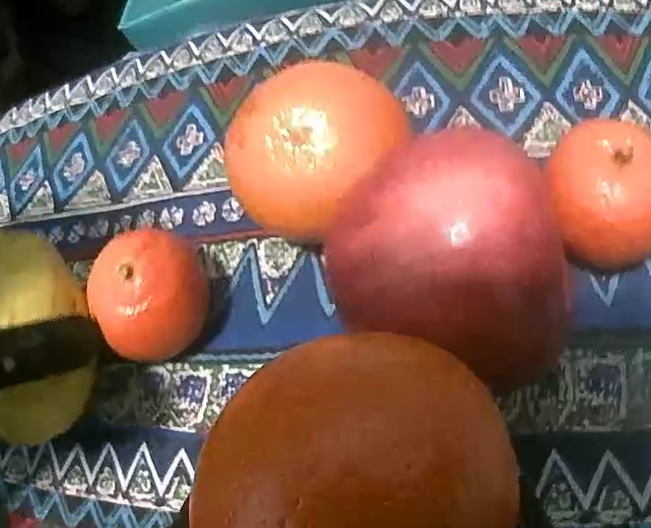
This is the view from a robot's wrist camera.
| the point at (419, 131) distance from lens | 8.1 inches. |
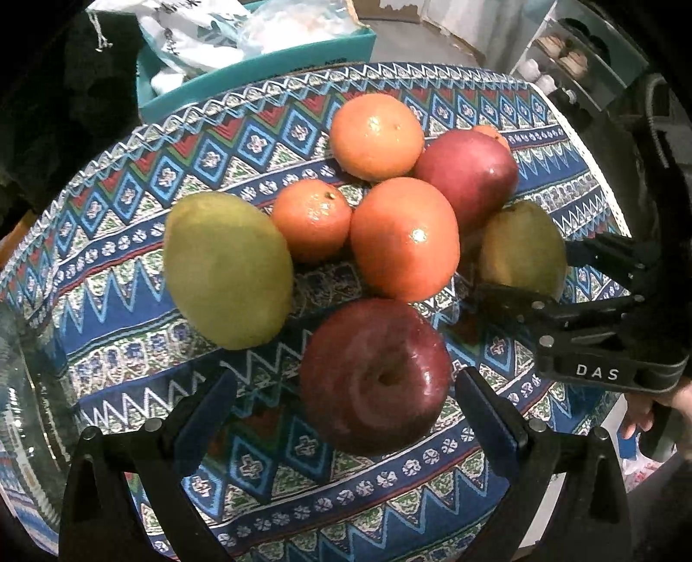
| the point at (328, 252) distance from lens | 5.5 inches. |
